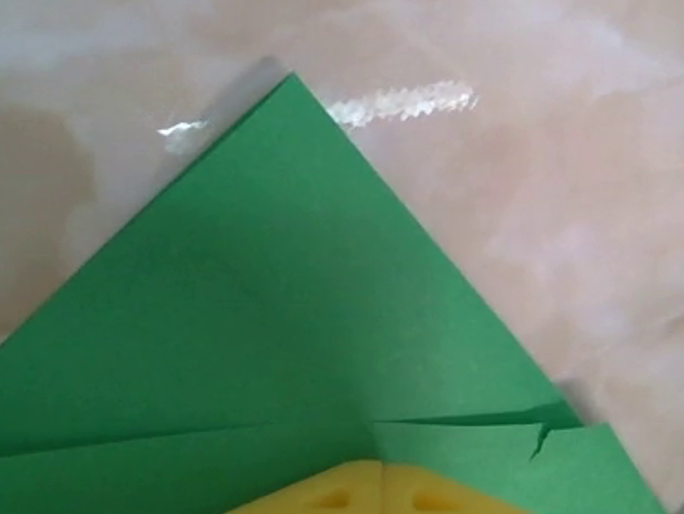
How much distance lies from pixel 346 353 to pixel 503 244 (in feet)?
0.088

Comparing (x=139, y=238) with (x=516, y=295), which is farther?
(x=516, y=295)

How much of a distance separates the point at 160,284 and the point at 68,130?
1.9 cm

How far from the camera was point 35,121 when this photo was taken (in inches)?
2.87

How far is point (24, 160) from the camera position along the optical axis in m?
0.073

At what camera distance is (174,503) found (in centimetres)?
8.6

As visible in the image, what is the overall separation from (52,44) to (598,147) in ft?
0.239

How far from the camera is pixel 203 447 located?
86 millimetres

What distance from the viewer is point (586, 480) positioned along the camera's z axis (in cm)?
11.0

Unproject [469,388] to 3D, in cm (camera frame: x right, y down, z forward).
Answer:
(1.8, 1.8, 9.9)

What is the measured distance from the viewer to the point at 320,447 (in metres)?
0.092

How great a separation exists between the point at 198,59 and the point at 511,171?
44 mm

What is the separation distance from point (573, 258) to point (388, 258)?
3.1 centimetres

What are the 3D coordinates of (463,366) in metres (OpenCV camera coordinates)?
(0.017, 0.015, 0.098)

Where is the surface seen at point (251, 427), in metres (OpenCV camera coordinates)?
(-0.011, 0.020, 0.088)

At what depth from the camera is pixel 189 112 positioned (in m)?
0.079

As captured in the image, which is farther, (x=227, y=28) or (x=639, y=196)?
(x=639, y=196)

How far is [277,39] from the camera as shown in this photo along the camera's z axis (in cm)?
8.1

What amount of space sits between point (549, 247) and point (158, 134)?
5.6cm

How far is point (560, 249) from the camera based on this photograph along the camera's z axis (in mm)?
103
